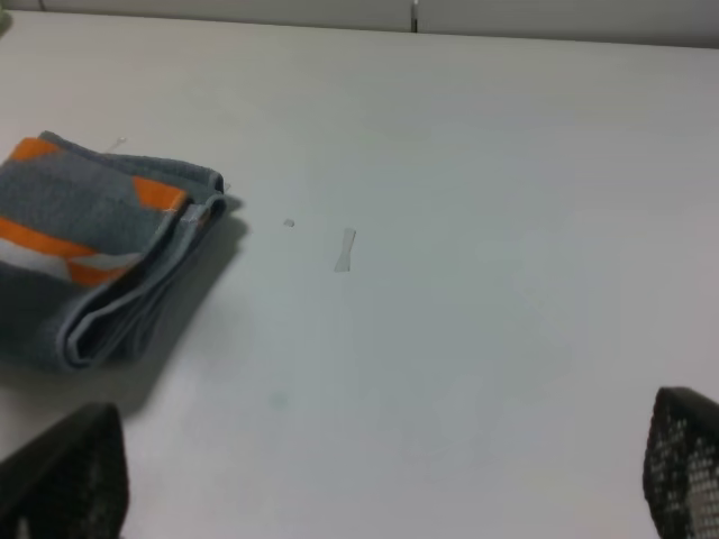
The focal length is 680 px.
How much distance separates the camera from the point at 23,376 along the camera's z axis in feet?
1.349

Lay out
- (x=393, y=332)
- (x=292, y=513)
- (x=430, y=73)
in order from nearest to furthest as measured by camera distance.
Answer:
(x=292, y=513), (x=393, y=332), (x=430, y=73)

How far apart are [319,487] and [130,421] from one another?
4.54 inches

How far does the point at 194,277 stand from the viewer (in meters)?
0.455

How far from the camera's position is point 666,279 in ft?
1.482

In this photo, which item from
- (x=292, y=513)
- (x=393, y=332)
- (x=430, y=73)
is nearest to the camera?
(x=292, y=513)

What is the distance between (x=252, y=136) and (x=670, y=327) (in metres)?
0.335

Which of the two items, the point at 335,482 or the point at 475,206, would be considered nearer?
the point at 335,482

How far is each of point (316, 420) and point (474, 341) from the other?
0.109 metres

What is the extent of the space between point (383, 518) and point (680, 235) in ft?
0.931

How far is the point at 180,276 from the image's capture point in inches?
17.66

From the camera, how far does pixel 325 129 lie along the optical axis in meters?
0.551

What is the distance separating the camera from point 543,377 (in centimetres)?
40.7

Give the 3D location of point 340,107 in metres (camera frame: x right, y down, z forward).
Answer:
(-0.018, -0.136, 0.570)

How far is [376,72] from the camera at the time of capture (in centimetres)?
59.9

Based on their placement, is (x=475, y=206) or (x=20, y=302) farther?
(x=475, y=206)

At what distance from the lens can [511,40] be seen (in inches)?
24.57

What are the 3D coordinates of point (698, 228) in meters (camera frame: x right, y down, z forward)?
(0.233, -0.029, 0.479)

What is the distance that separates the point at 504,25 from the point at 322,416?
16.09 inches

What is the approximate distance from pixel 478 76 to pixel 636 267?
228 millimetres

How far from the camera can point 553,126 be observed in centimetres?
55.0

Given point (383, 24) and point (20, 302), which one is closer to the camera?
point (20, 302)

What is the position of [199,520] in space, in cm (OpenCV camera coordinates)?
(-8.4, 13.0, 35.7)
